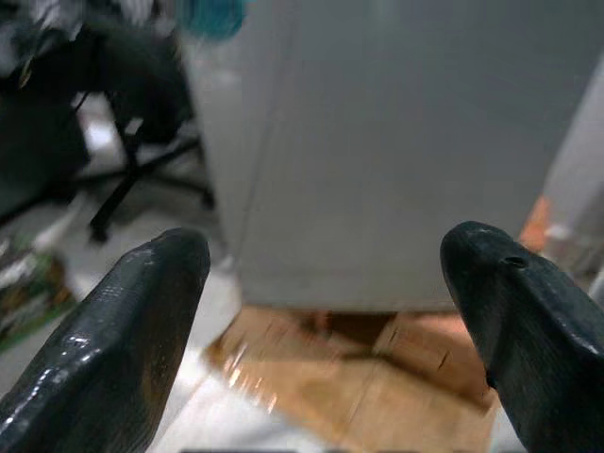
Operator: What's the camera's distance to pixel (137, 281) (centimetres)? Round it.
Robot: 7 centimetres.
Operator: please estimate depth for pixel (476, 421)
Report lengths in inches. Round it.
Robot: 30 inches.
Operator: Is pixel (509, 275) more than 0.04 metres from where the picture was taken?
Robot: Yes.
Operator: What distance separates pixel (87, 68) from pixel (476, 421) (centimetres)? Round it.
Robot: 121 centimetres.
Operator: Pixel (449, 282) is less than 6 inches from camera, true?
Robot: Yes.
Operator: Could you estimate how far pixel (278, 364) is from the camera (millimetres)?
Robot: 859 millimetres.
